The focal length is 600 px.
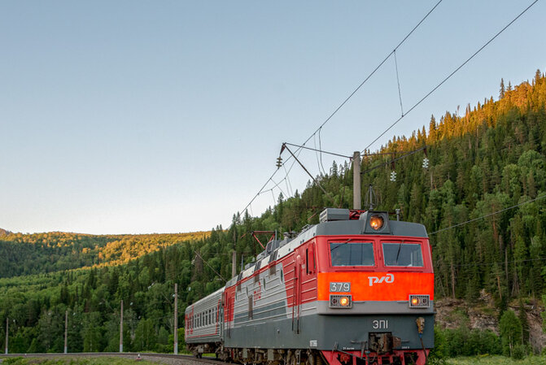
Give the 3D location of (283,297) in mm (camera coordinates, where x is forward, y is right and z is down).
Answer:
(19643, 365, 3847)

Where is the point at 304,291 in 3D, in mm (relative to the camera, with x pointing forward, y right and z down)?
(17268, 940, 3223)

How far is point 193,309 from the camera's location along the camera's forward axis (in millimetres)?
46321

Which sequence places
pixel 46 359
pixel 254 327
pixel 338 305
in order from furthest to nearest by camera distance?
pixel 46 359, pixel 254 327, pixel 338 305

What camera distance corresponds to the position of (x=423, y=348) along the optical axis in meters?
15.9

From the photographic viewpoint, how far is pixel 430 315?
53.4ft

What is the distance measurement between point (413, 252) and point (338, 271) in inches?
94.8

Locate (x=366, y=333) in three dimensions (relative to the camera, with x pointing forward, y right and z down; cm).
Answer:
(1565, 253, 411)

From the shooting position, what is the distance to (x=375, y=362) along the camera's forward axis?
51.9ft

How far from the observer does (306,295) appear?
1708cm

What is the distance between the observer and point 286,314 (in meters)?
19.2

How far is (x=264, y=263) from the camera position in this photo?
22934mm

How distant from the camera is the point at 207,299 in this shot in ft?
128

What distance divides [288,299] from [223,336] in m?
14.3

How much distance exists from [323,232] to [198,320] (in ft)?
92.7

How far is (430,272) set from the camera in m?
16.3

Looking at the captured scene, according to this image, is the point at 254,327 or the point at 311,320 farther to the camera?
the point at 254,327

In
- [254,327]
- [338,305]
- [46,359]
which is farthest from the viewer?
[46,359]

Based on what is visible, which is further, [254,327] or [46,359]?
[46,359]

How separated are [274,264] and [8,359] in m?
56.5

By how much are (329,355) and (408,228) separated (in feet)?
14.4

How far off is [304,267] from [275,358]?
6.40m
